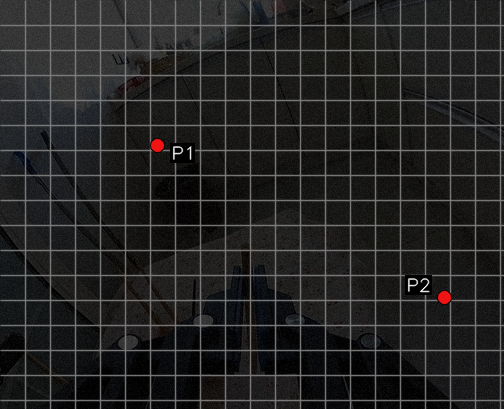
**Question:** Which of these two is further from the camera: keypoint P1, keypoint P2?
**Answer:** Keypoint P1.

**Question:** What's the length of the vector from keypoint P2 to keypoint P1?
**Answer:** Approx. 136.5 cm.

